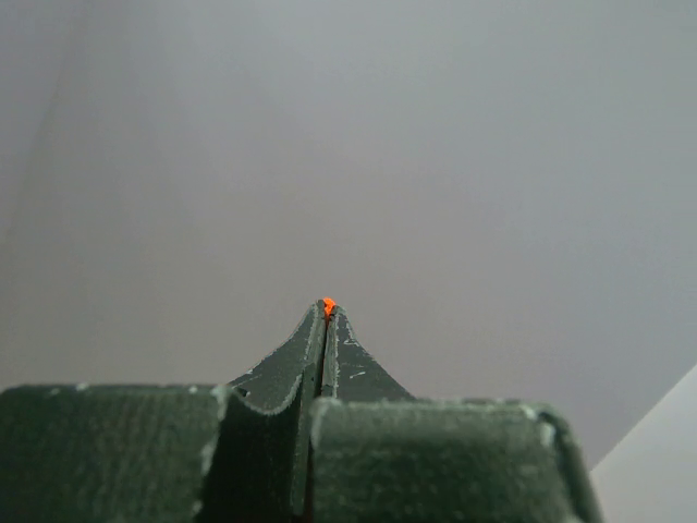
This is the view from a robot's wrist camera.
(1) What's the range from the camera to the spot at pixel 603,315 (mm)? Digits only.
Solution: 764
(2) What's the range from the camera to the spot at pixel 442,182 (mm)? Digits only.
Solution: 641
(3) What's the range from the camera to the spot at pixel 334,53 (mm)? Digits only.
Solution: 559
(4) What's the range from the camera to the spot at pixel 307,26 (mm)? Digits only.
Solution: 543
(5) What's the range from the camera to the spot at pixel 426,99 (mm)? Digits only.
Solution: 592
(6) What's the range from the camera to the spot at pixel 335,173 (mm)? Digits only.
Solution: 620
(7) Depth of the spot at pixel 682,316 from the viewer (mm)? Digits only.
Solution: 779
